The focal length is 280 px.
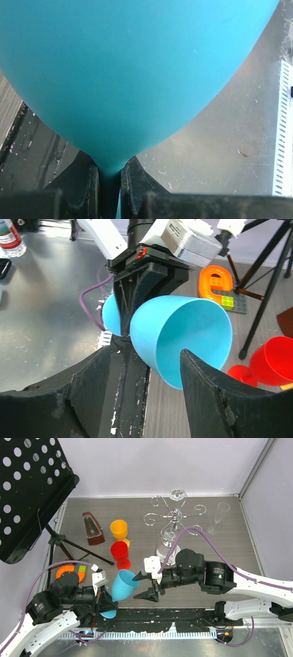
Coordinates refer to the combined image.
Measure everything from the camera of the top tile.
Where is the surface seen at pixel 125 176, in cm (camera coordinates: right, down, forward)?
(-0.7, 2.4, 9.7)

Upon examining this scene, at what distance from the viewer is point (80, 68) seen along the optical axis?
68 millimetres

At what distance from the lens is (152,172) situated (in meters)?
0.400

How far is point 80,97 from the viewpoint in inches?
2.93

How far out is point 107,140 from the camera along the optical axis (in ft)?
0.283

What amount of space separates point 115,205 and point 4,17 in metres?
0.079

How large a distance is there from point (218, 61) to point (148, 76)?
0.019m

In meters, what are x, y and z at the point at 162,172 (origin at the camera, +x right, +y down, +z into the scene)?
(0.023, 0.094, 0.409)

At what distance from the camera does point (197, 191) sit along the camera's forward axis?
0.437m

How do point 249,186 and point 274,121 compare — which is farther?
point 274,121

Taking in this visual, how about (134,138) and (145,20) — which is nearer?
(145,20)

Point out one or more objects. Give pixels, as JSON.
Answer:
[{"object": "blue wine glass", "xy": [123, 47]}]

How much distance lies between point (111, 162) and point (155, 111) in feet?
0.097

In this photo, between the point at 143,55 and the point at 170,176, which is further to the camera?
the point at 170,176

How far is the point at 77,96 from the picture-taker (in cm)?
7.4

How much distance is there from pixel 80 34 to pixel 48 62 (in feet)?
0.042

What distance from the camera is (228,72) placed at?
81 mm

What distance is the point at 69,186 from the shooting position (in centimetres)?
8.5
